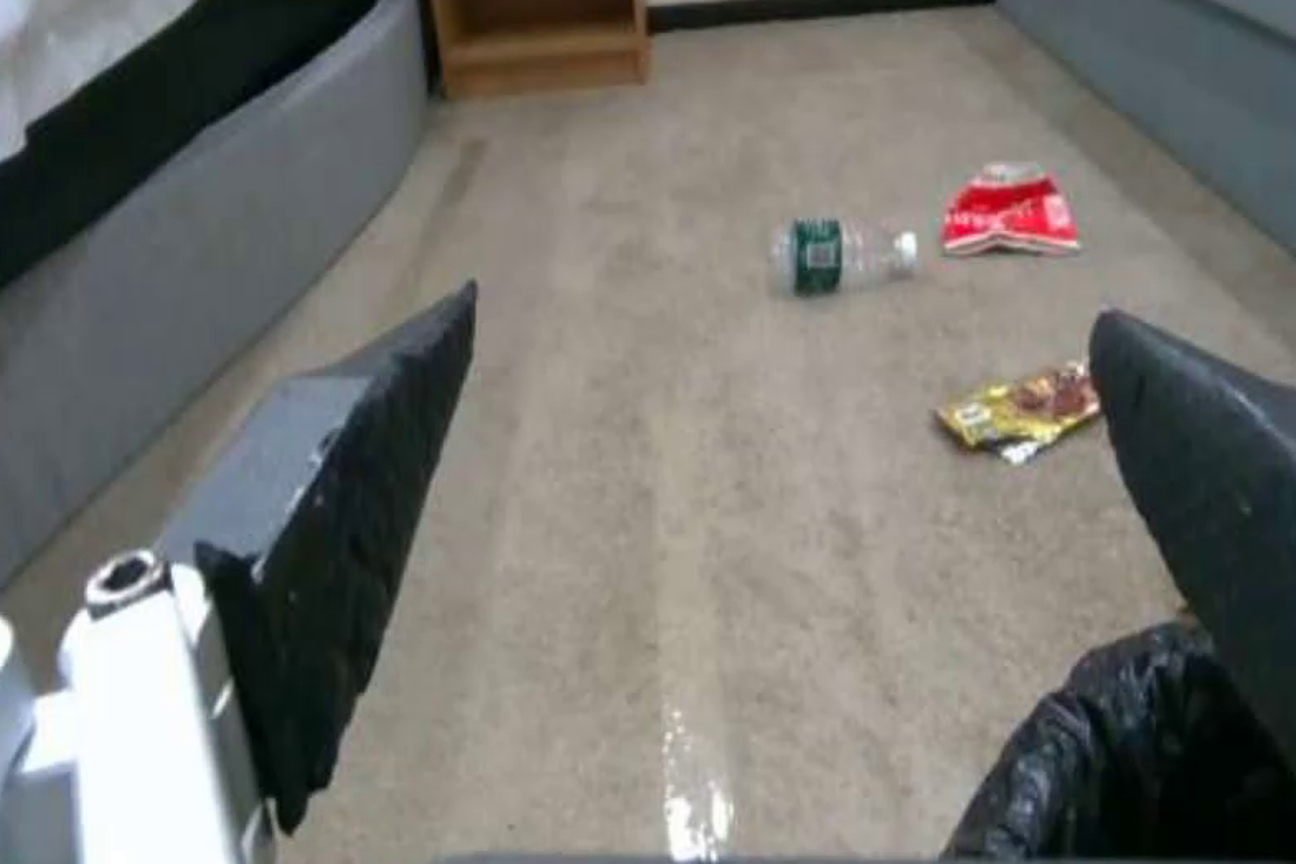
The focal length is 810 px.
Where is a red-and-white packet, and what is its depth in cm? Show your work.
Location: (1009, 210)
Edge pixels: (946, 210), (1069, 206)
Size in pixels = √((1069 − 946)² + (210 − 206)²) = 123 px
Physical size ≈ 15.6 cm
Distance = focal length × physical size / size in pixels = 810 × 15.6 / 123 = 102.7 cm
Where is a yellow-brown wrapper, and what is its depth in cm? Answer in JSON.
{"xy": [1021, 408], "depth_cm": 76.5}
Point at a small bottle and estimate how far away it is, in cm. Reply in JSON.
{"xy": [843, 254], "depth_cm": 95.1}
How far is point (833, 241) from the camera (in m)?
0.942
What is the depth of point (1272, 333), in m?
0.856
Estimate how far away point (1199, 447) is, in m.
0.103
